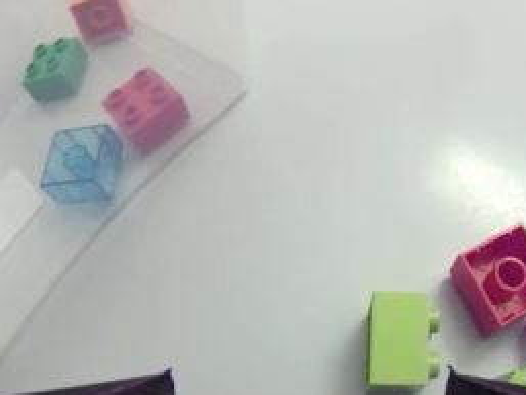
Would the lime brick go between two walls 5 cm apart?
Yes
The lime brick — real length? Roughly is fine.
My estimate is 3 cm.
